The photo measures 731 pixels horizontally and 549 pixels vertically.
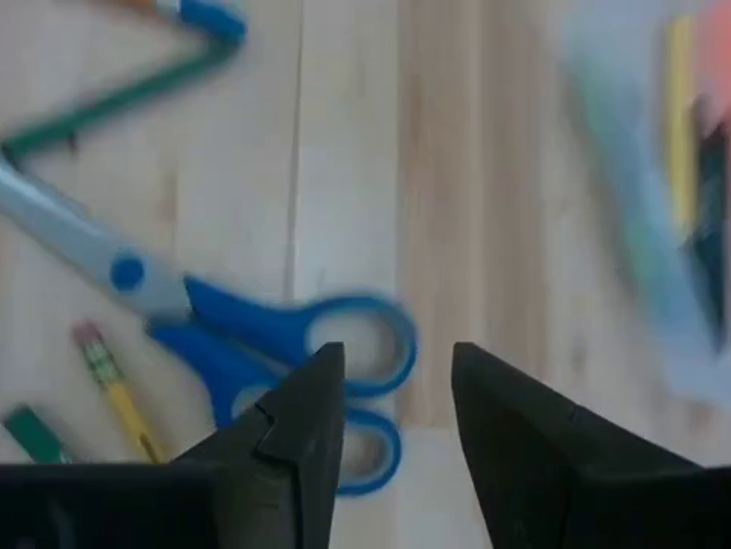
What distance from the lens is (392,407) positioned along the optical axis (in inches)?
7.75

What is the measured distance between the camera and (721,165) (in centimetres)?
29.0

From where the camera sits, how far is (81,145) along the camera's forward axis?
0.525 feet

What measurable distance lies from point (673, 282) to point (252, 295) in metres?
0.227

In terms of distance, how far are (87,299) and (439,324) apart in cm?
13.3

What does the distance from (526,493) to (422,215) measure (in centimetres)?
15.2

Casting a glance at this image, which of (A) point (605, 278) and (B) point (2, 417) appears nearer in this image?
(B) point (2, 417)

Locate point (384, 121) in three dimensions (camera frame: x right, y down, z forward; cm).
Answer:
(0.8, -6.5, 21.1)

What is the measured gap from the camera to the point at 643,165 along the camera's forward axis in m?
0.274

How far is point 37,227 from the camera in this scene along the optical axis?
0.495ft

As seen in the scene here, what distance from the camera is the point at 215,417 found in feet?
0.549

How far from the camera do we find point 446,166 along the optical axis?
0.221 meters

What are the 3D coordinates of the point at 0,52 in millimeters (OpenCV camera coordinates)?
(-116, -71, 153)

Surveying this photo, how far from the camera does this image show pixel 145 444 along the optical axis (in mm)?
157

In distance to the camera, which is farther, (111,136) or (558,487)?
(111,136)

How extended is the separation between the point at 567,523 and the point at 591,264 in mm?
213

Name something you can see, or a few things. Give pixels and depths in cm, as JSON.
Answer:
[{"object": "blue-handled scissors", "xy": [264, 325], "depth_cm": 17.0}]

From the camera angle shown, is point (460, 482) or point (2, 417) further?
point (460, 482)
